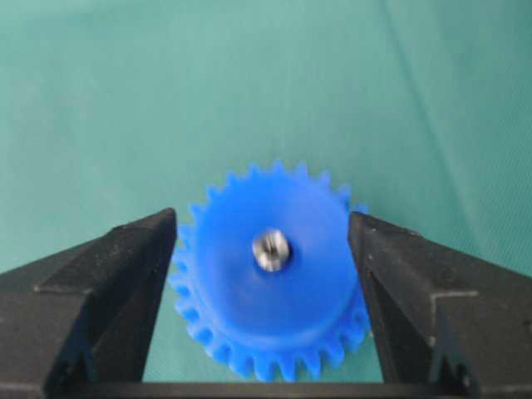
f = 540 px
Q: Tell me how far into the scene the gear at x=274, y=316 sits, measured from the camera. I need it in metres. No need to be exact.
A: Approximately 0.18 metres.
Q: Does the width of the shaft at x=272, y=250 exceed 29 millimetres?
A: No
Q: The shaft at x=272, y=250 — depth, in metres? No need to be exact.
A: Looks like 0.18 metres.
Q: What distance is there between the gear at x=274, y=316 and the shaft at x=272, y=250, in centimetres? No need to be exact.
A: Roughly 2 centimetres.
